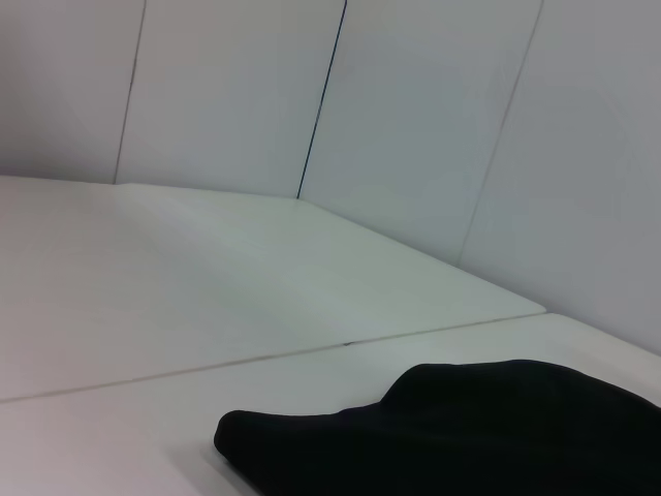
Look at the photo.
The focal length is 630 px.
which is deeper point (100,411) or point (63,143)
Point (63,143)
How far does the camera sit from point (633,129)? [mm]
844 millimetres
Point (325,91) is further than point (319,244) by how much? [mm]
246 millimetres
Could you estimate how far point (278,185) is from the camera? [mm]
1161 millimetres
